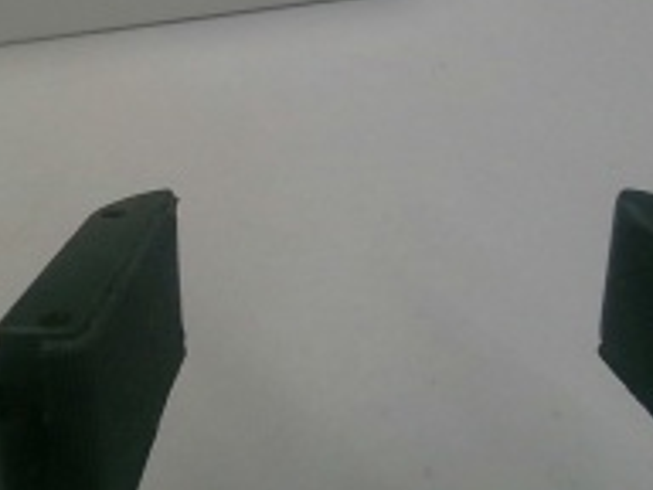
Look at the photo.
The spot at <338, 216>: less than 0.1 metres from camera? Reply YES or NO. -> NO
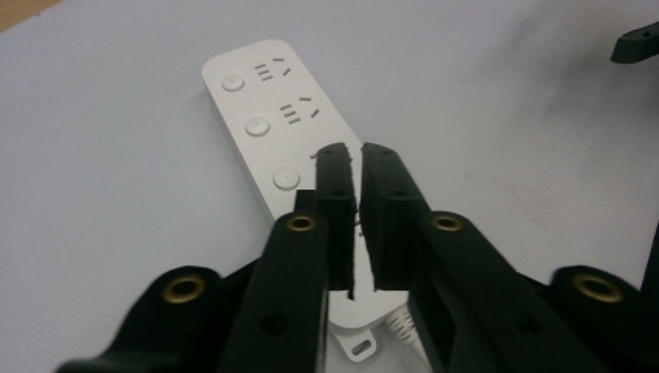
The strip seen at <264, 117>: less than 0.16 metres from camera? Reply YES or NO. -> NO
